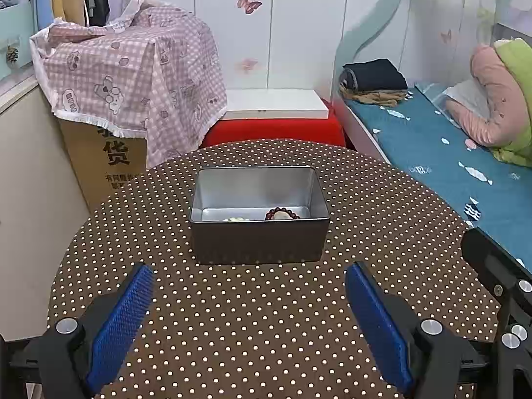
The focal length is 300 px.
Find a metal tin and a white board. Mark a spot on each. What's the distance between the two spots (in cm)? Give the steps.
Metal tin: pixel (226, 193), depth ≈ 39.8 cm
White board: pixel (308, 36), depth ≈ 152.3 cm
Gap across the image ≈ 91.8 cm
Depth gap = 152.3 − 39.8 = 112.5 cm
Distance = √(gap across the image² + depth gap²) = √(91.8² + 112.5²) = 145.2 cm
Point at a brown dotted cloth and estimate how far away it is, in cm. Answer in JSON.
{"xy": [248, 385], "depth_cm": 23.1}
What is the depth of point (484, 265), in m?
0.103
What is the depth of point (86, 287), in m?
0.305
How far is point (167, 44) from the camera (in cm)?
91.0
